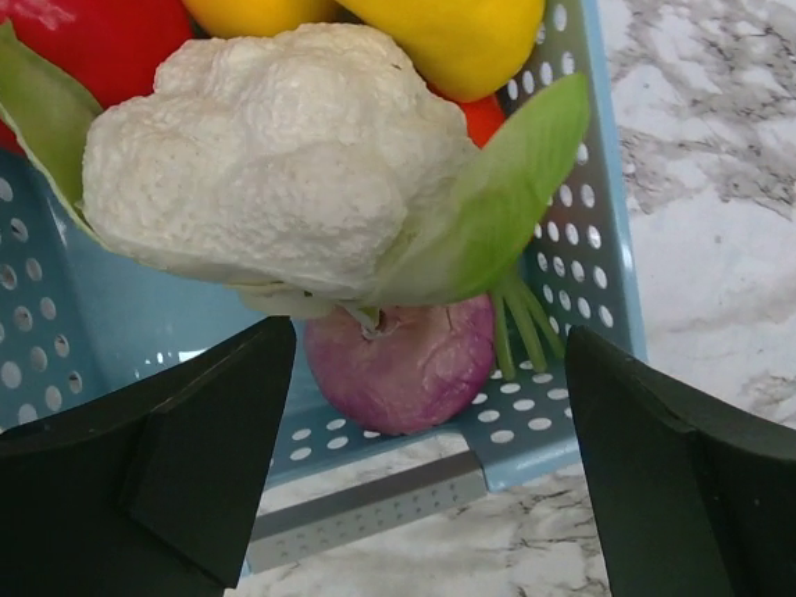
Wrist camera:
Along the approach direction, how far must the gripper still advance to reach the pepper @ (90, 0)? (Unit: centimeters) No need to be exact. 7 centimeters
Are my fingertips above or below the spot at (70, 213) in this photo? below
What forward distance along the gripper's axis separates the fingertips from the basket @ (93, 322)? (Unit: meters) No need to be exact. 0.04 meters
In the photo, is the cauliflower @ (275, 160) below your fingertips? no
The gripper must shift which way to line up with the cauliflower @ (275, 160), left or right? left
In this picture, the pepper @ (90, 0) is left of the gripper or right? left
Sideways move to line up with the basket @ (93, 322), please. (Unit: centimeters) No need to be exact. 14 centimeters to the left
